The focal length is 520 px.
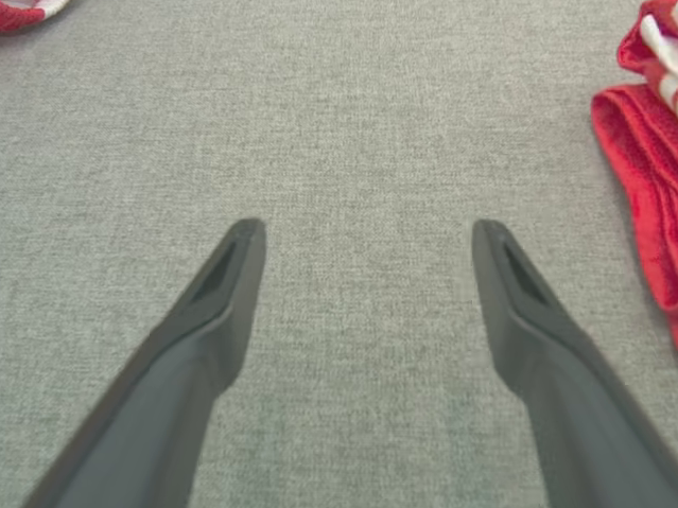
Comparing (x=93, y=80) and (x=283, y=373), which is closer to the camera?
(x=283, y=373)

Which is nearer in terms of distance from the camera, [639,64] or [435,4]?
[639,64]

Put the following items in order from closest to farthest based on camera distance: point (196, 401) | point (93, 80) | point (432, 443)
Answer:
point (196, 401) → point (432, 443) → point (93, 80)

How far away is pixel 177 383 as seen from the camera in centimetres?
7.3

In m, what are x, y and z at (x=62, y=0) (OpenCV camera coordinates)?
(-0.138, -0.126, 0.247)

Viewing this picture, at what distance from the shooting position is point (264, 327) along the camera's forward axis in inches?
5.97

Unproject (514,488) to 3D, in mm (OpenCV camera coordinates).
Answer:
(43, 57, 129)

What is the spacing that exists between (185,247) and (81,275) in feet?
0.108

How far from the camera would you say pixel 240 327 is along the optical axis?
3.49 inches

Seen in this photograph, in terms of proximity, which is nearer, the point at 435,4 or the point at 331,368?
the point at 331,368

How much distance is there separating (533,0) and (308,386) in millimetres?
203

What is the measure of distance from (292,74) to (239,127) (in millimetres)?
36

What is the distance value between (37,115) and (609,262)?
0.218 m

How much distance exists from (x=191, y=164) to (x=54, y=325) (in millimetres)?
68

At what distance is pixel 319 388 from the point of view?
0.143 m

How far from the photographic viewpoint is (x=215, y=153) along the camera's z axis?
0.186 m

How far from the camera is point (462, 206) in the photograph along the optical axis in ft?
0.549

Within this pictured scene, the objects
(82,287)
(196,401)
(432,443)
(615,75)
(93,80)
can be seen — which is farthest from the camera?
(93,80)

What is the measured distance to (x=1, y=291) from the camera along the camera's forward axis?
0.162 m

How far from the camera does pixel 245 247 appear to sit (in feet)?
0.313

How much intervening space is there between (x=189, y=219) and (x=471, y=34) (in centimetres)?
14.4

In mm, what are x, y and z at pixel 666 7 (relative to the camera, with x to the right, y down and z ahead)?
(100, -75, 148)

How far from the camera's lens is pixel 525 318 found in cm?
8.0
